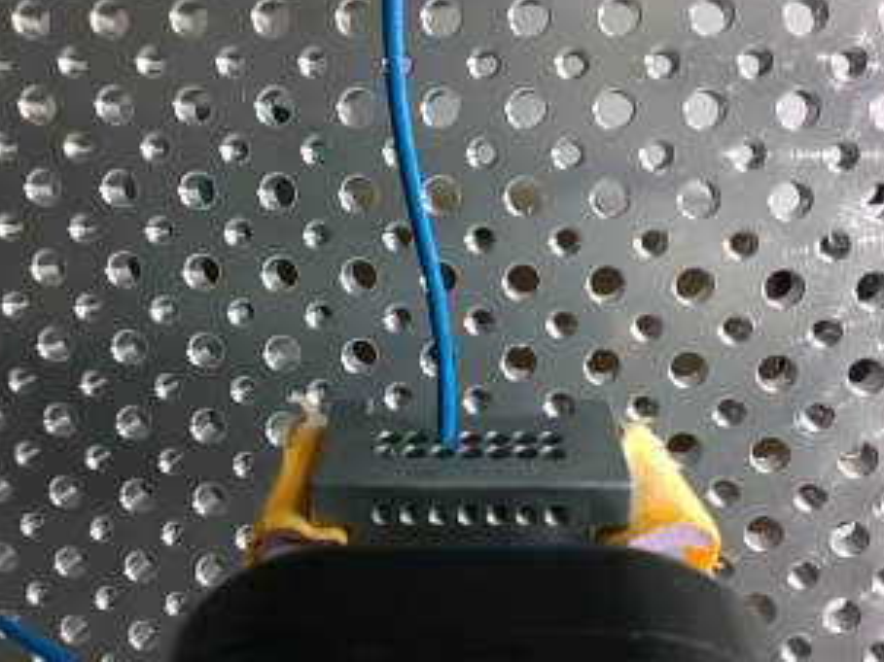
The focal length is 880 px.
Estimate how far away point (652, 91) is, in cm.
20.0
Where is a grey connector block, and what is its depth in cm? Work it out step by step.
Location: (526, 485)
Edge pixels: (316, 472), (628, 472)
Size in the image = 628 − 316 = 312 px
Physical size ≈ 4.1 cm
Depth = focal length × physical size / size in the image = 880 × 4.1 / 312 = 11.6 cm
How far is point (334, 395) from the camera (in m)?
0.222
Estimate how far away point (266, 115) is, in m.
0.212
